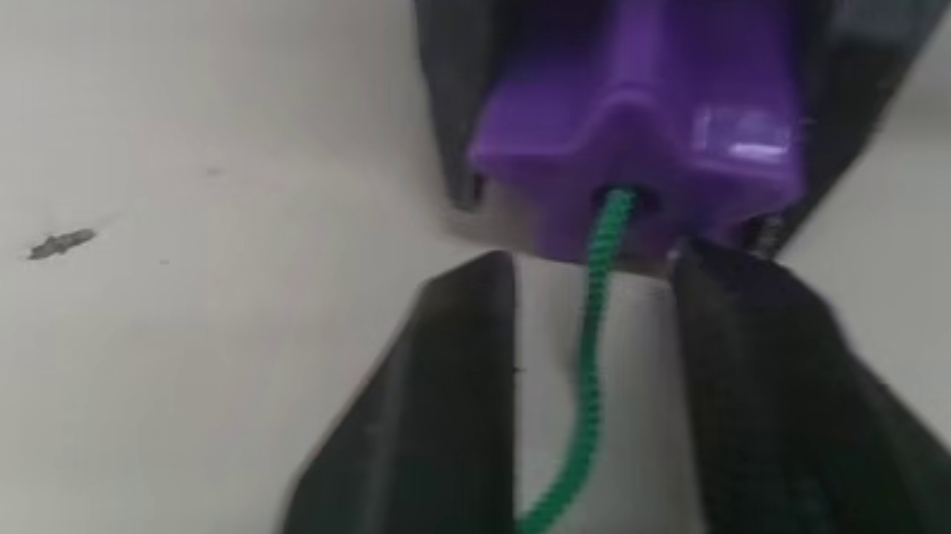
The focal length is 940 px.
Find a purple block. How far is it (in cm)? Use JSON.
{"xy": [647, 79], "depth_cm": 8.4}
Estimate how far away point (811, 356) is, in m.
0.076
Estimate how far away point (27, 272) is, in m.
0.109
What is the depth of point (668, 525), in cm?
9.1
